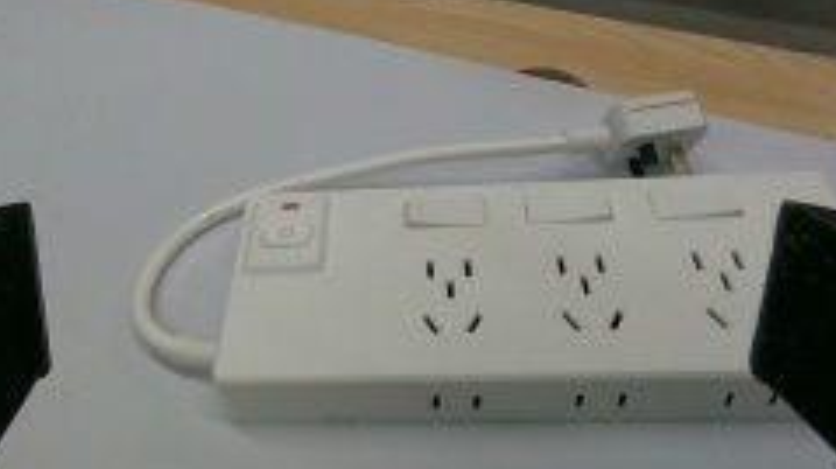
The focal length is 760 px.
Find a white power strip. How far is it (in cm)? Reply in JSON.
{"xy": [505, 302], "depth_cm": 24.8}
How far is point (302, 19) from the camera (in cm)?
48.5
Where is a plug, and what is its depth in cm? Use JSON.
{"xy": [655, 124], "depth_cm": 29.3}
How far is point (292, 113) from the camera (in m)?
0.377
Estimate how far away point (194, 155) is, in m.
0.362
